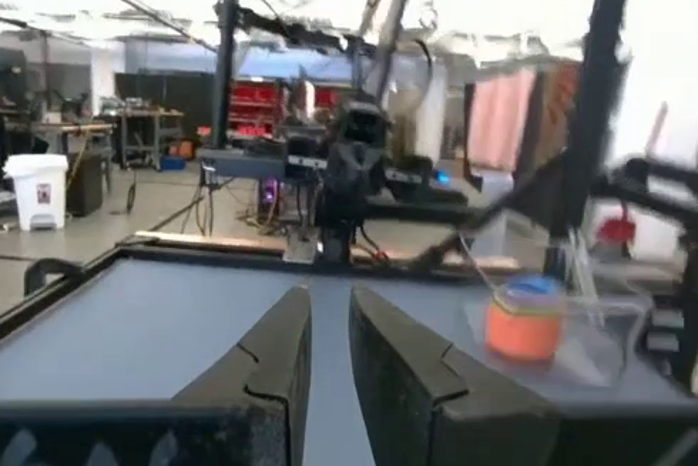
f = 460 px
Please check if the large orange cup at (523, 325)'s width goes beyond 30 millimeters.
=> yes
